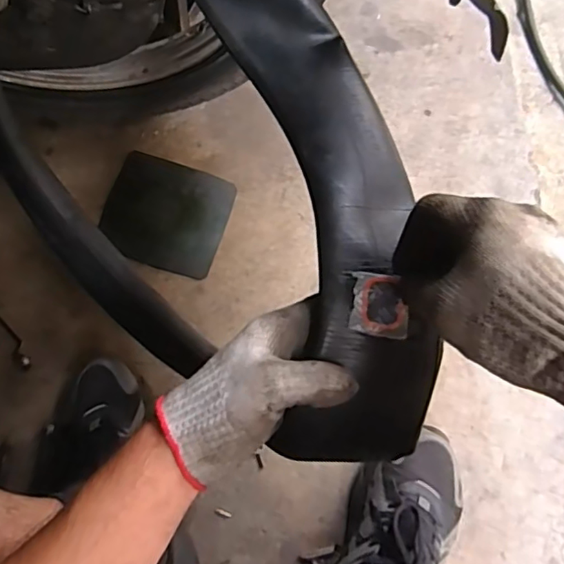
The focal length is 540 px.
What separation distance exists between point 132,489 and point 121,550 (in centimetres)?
3.3

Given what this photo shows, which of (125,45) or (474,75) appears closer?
(125,45)

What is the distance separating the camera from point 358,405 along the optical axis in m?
0.379

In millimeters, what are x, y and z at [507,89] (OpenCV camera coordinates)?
(354, -306, 859)

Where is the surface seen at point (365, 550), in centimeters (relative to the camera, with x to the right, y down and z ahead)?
(7.8, 25.8, 58.0)

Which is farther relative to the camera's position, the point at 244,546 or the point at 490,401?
the point at 490,401

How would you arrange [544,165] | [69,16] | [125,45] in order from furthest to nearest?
1. [544,165]
2. [125,45]
3. [69,16]

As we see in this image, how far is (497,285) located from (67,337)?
1.862ft

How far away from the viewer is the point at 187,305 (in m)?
0.705

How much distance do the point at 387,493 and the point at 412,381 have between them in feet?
0.951

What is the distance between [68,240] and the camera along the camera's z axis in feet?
2.037

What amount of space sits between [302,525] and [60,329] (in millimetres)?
372

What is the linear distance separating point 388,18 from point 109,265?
627mm

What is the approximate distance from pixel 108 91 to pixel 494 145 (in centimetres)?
57.0

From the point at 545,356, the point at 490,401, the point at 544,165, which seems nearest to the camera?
the point at 545,356

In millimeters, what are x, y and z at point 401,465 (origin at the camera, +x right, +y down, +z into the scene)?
(125, 193, 631)

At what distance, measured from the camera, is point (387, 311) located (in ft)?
1.155

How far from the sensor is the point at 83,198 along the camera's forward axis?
76.2 centimetres

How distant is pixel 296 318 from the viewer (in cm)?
36.1

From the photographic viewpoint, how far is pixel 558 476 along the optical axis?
707 millimetres

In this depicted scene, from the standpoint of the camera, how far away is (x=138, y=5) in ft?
1.522

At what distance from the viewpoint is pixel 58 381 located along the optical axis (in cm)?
66.5

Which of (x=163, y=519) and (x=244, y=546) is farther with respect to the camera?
(x=244, y=546)
